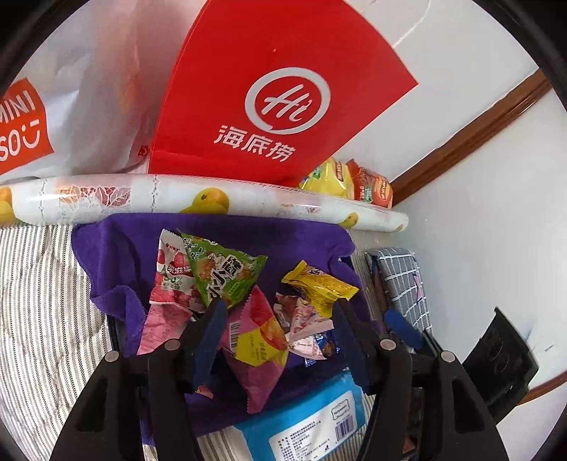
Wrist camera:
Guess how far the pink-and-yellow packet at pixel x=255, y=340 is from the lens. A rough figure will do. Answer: 15 cm.
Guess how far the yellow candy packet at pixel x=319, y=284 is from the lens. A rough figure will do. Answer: 26 cm.
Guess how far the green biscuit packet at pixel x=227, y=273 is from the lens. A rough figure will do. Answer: 17 cm.
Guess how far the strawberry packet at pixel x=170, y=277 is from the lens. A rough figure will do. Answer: 17 cm.
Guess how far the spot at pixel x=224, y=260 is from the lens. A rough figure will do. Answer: 17 cm.
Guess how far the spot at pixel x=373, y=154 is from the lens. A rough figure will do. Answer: 49 cm.
